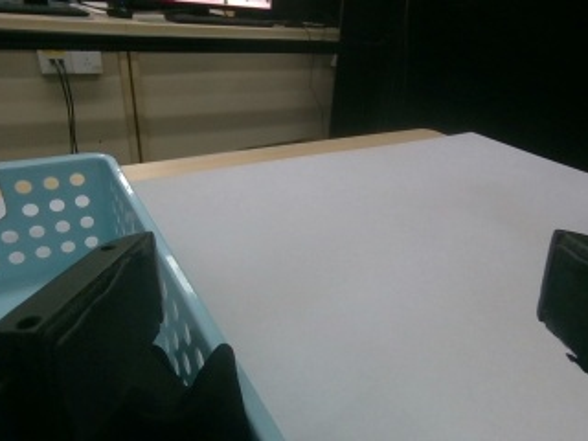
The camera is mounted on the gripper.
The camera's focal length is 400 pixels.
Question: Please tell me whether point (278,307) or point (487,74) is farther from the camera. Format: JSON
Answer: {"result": "point (487,74)"}

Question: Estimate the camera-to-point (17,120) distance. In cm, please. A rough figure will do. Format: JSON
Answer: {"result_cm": 125}

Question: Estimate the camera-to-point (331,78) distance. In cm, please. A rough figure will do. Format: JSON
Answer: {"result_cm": 193}

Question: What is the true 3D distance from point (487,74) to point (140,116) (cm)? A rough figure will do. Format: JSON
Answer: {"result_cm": 117}

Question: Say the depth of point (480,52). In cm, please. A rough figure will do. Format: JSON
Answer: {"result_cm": 109}

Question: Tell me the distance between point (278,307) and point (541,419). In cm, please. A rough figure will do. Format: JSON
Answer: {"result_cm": 17}

